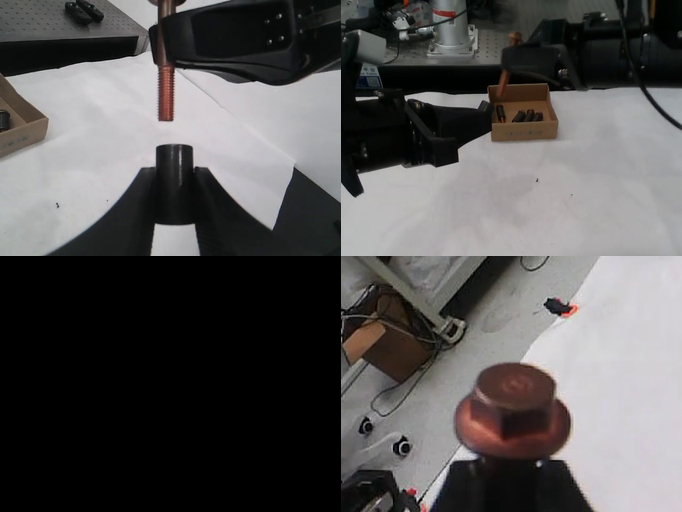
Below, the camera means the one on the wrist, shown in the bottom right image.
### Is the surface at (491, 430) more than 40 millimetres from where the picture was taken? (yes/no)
Yes.

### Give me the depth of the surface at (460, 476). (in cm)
10.8 centimetres.

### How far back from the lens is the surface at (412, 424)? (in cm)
250.3 centimetres.

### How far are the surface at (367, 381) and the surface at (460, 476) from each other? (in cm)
299.1 centimetres.

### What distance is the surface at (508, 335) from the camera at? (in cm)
241.6 centimetres.

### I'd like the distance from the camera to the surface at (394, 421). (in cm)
261.2 centimetres.

